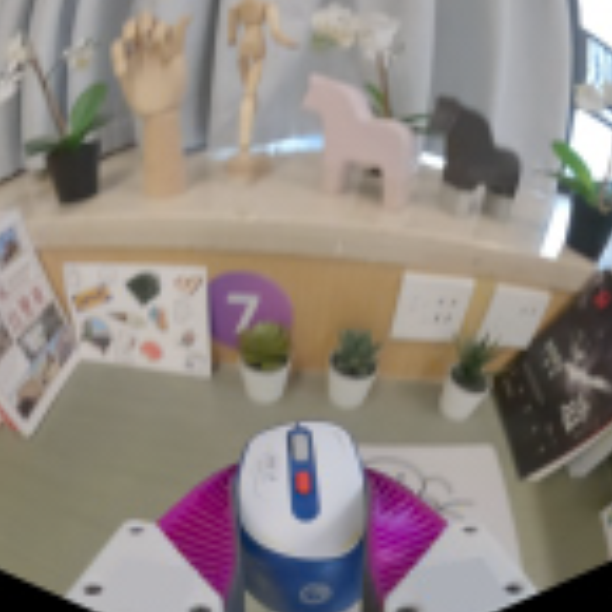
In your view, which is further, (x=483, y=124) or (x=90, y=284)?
(x=90, y=284)

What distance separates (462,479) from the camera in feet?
1.186

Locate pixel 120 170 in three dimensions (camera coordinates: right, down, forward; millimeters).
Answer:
(-322, -242, 558)

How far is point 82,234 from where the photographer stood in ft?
1.280

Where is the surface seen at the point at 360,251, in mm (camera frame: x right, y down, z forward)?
(59, -59, 392)

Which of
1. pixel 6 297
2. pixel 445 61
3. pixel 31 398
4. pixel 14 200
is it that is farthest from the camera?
pixel 445 61

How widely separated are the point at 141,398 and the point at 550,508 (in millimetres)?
536

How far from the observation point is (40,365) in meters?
0.390

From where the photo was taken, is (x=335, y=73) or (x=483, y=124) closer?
(x=483, y=124)

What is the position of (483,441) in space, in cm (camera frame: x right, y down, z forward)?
(22.6, 16.7, 40.7)

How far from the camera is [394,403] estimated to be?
1.499ft

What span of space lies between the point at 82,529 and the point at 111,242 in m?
0.329

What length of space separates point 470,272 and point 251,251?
0.250 metres

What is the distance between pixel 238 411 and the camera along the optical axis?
16.93 inches

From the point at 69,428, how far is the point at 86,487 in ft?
0.308

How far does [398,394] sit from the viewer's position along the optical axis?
1.543ft

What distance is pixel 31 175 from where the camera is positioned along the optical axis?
63.2 cm

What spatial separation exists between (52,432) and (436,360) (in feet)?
1.689

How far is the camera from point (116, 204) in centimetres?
41.2

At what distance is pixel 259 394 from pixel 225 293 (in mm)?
128

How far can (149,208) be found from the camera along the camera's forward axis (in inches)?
15.65

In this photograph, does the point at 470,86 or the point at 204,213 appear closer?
the point at 204,213

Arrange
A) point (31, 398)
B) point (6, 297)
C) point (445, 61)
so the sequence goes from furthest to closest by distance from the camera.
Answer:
point (445, 61)
point (31, 398)
point (6, 297)
